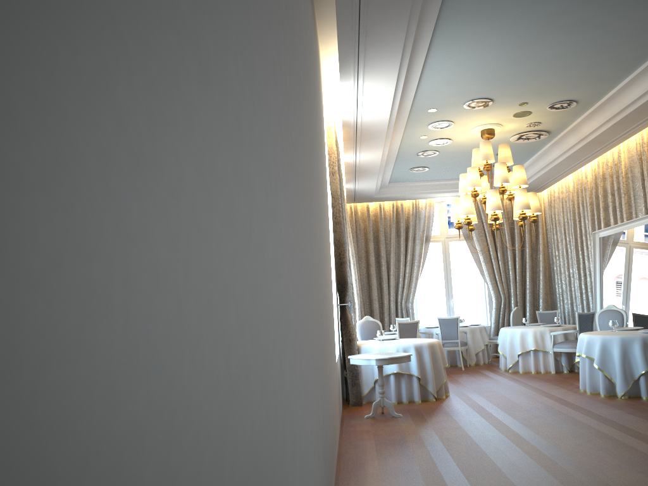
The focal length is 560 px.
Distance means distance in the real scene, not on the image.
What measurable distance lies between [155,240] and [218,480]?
16.6 inches

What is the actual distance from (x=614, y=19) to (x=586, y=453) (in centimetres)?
447

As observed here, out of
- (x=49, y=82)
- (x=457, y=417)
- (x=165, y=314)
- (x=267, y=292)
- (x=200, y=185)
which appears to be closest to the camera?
(x=49, y=82)

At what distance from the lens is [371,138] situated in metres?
9.00

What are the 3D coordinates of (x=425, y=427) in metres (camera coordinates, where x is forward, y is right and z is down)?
(6.35, 1.15, 2.09)

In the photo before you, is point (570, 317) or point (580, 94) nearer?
point (580, 94)

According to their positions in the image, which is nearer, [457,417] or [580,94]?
[457,417]

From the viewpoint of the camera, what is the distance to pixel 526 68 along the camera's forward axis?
7.20 meters

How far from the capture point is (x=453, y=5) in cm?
558

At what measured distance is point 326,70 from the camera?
7.53 metres

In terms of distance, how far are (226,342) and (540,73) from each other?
24.5 feet

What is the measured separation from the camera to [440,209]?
14828 mm

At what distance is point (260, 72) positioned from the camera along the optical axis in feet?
5.00

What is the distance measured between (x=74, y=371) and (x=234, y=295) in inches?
23.6

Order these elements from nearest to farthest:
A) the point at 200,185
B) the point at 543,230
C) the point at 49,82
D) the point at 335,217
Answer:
the point at 49,82 → the point at 200,185 → the point at 335,217 → the point at 543,230

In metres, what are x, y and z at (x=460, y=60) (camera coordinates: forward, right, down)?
(6.86, 1.67, -2.23)

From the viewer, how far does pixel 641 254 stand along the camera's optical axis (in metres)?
9.25

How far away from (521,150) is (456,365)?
4802 millimetres

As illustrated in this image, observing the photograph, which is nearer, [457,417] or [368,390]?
[457,417]

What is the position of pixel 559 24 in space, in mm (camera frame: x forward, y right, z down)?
(6077, 2553, -2368)

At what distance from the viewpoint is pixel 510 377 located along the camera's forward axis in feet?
33.2

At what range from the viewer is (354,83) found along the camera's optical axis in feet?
22.1

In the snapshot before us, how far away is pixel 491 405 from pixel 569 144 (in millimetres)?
5386
